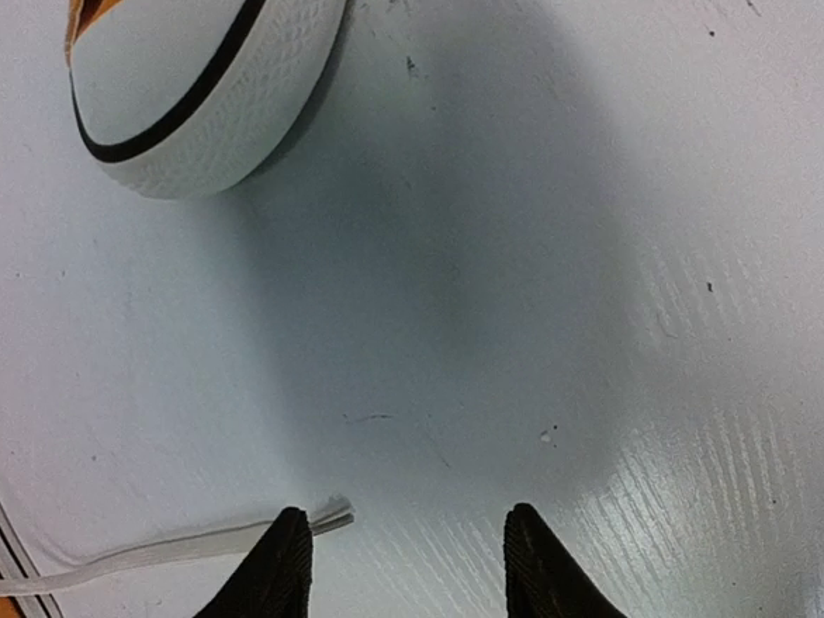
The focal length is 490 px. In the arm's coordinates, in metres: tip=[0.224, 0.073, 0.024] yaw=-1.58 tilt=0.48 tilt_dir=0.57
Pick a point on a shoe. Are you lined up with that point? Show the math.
Shoe: pixel (198, 42)
Where the gripper would land: (449, 465)
Gap right in the picture ≈ -0.044 m
Gap up in the picture ≈ 0.103 m
Picture right, in the arm's axes = (cos(yaw), sin(yaw)) = (cos(-1.58), sin(-1.58)) = (-0.009, -1.000)
Picture up, in the arm's axes = (-sin(yaw), cos(yaw)) = (1.000, -0.009)
Move = gap right × picture right + gap up × picture up = -0.044 × (-0.009, -1.000) + 0.103 × (1.000, -0.009) = (0.103, 0.043) m
Target = tip + move = (0.224, 0.073) + (0.103, 0.043) = (0.327, 0.116) m
Distance to move = √(0.103² + 0.043²) = 0.112 m
Lined up (within 0.02 m)? 0.112 ≥ 0.02, so no
